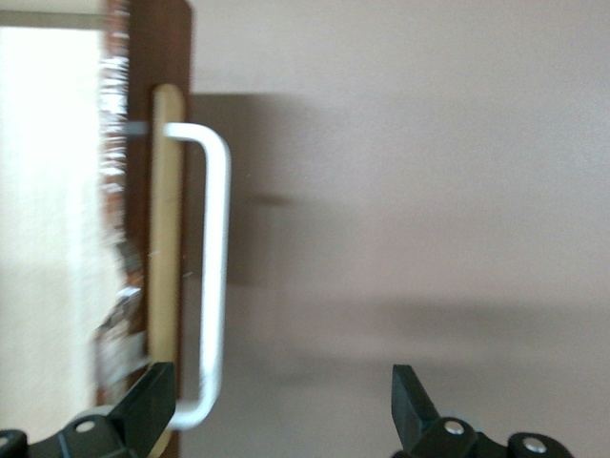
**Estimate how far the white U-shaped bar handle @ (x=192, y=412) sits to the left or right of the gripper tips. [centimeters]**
Left by 5.5 centimeters

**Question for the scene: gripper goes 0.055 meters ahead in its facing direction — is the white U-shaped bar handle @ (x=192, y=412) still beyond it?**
No

